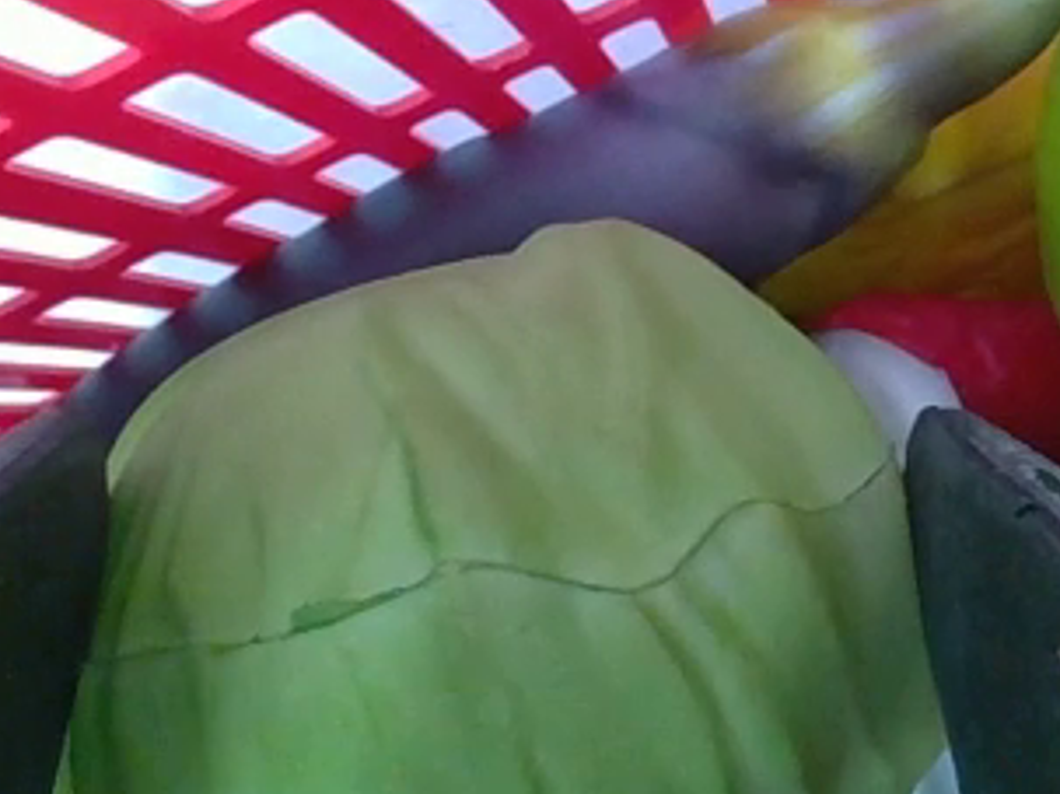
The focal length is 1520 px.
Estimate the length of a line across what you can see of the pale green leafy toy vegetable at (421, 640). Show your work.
Actual span ≈ 7.4 cm
Edges: (96, 640), (921, 640)
Span in the image = 921 - 96 = 825 px
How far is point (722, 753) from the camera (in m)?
0.123
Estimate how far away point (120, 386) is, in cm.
21.8
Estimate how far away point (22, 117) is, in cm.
14.8
